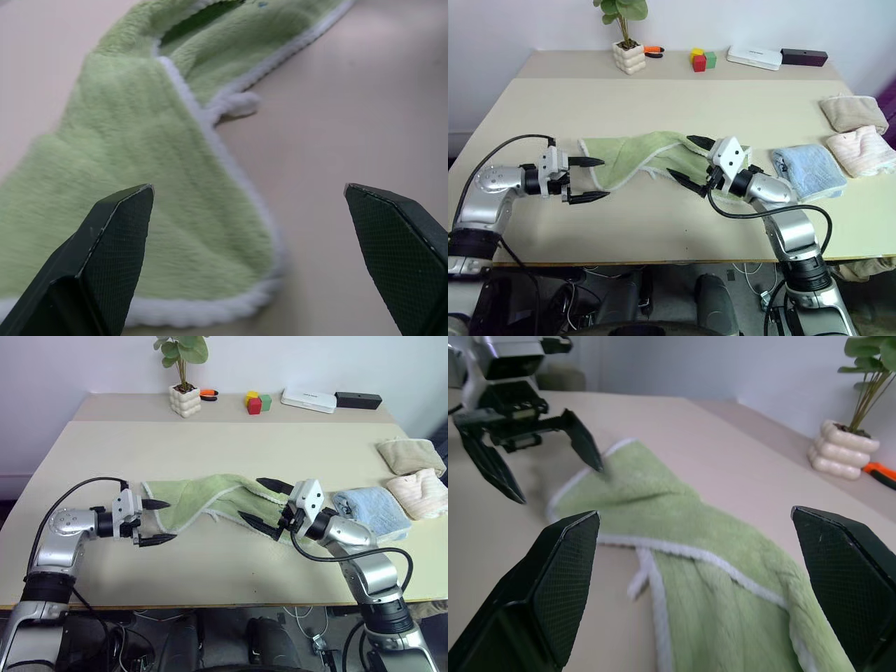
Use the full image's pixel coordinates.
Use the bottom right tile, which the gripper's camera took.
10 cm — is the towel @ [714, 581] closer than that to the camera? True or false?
False
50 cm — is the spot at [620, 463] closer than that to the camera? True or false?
True
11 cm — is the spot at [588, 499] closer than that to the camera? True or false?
False
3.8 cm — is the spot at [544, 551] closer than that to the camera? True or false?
False
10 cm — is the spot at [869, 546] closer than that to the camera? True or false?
True
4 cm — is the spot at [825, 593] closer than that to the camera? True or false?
False
